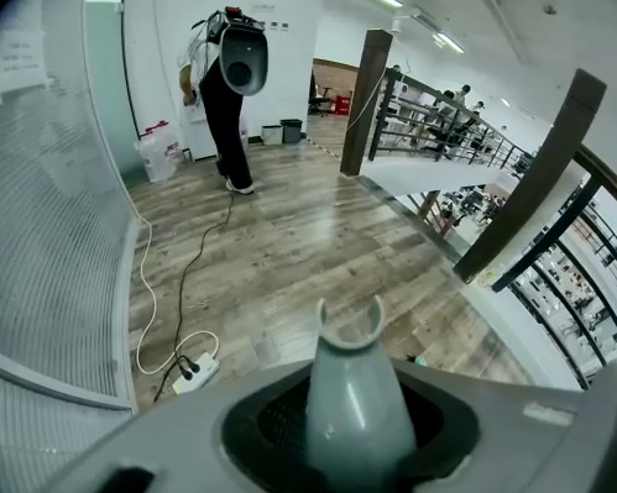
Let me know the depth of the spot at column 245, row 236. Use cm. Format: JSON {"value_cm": 117.2}
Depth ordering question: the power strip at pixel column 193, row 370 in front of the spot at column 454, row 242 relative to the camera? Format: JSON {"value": true}
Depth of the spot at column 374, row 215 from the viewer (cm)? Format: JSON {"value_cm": 139.6}
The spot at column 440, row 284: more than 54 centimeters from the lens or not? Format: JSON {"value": true}
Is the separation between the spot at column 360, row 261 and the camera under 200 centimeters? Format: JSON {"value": true}
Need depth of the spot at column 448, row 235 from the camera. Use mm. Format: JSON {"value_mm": 3443}
